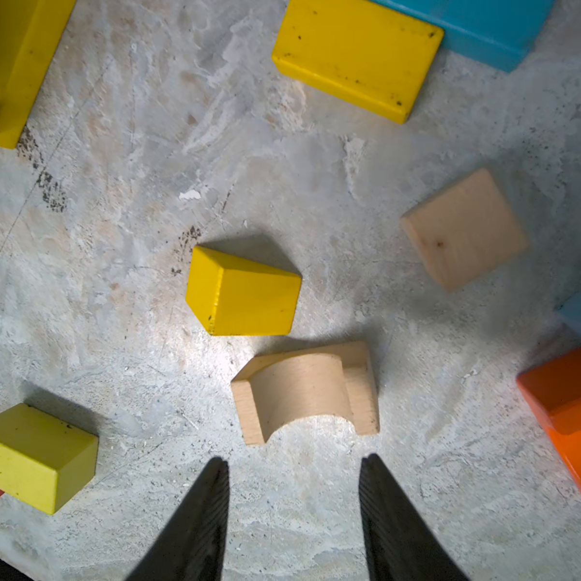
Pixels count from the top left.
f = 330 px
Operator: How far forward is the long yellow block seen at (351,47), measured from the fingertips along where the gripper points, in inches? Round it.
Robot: About 3 in along the axis.
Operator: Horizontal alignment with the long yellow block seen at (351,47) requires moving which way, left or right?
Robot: Should be right.
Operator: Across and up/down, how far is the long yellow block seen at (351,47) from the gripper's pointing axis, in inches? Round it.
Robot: You'd move 1 in right and 4 in up.
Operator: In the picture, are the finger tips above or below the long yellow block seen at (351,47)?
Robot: The finger tips appear below the long yellow block seen at (351,47) in the picture.
